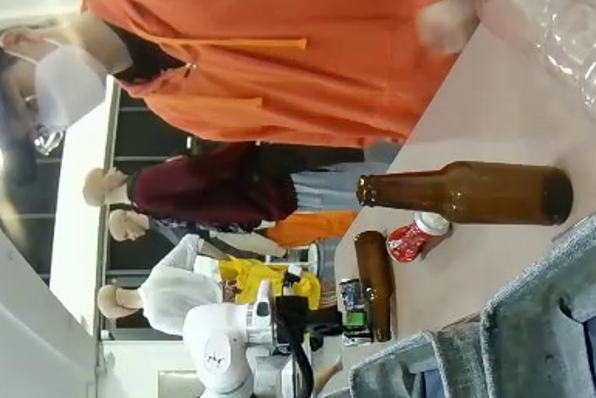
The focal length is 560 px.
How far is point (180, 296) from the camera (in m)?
2.57
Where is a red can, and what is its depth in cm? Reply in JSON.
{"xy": [403, 236], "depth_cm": 77.4}
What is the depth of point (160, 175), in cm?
205.5
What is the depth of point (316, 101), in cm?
78.4
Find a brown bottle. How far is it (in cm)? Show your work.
Position in the image: (465, 192)
Edges: (463, 222), (465, 162)
Apparent span = √((465 − 463)² + (222 − 162)²) = 60 px
Real span ≈ 5.1 cm
Distance from the camera = focal length × real span ÷ apparent span = 560 × 5.1 ÷ 60 = 47.6 cm
